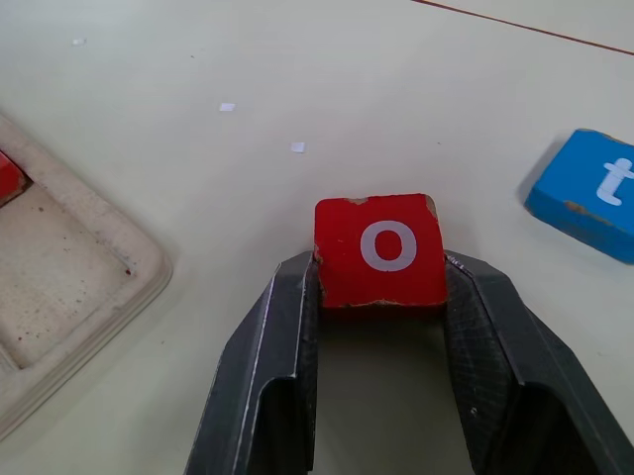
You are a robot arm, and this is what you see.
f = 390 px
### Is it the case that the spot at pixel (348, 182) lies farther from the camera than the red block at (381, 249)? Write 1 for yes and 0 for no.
1

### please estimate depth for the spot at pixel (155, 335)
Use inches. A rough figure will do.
It's 4 in away.

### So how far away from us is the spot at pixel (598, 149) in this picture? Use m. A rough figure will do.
0.11 m or so.

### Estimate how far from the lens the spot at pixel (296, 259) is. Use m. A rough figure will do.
0.10 m from the camera.

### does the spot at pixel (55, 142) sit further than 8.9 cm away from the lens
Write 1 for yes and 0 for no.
1

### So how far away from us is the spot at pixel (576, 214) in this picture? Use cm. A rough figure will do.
The spot at pixel (576, 214) sits about 10 cm away.

